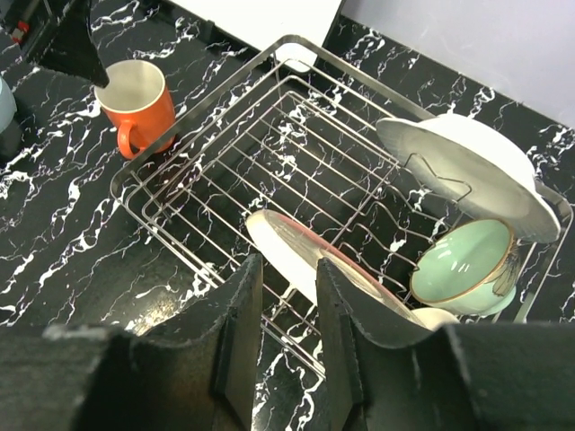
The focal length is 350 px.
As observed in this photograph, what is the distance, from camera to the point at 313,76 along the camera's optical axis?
0.570m

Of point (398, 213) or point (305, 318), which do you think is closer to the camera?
point (305, 318)

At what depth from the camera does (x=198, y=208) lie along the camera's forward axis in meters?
0.470

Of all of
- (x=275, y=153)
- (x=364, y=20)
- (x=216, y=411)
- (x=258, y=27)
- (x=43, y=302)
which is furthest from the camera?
(x=364, y=20)

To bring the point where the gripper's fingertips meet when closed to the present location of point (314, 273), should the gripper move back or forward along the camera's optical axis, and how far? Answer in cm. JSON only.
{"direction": "forward", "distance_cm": 9.5}

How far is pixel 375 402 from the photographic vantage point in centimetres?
5.7

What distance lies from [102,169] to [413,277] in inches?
17.10

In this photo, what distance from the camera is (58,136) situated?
1.644ft

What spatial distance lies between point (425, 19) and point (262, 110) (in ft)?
0.997

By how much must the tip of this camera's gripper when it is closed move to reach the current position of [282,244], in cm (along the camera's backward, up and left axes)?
(-11.4, 0.0, 0.5)

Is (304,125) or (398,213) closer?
(398,213)

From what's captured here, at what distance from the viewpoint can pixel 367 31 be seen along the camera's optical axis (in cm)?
62.2

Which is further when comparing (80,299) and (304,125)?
(304,125)

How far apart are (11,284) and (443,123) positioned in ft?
1.677

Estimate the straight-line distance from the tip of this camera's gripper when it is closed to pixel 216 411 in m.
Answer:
0.085

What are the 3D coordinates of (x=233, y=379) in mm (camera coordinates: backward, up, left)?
(-79, -36, 13)

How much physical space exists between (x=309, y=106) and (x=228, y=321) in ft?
1.673

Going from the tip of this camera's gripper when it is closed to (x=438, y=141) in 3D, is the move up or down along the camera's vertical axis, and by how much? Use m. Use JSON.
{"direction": "up", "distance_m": 0.098}

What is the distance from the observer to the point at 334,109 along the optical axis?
21.60 inches

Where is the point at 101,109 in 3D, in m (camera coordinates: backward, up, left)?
(-0.524, 0.164, 0.286)

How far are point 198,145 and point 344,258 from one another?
0.911 ft

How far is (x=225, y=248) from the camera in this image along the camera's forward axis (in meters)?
0.451

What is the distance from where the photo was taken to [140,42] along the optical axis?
1.907 feet

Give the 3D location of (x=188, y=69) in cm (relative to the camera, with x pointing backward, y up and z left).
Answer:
(-56.4, 24.2, 16.6)

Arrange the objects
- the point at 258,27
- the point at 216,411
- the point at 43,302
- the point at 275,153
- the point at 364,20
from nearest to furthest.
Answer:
the point at 216,411 < the point at 43,302 < the point at 275,153 < the point at 258,27 < the point at 364,20

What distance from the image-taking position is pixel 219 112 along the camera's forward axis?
53.4 centimetres

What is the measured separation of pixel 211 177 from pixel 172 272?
141 mm
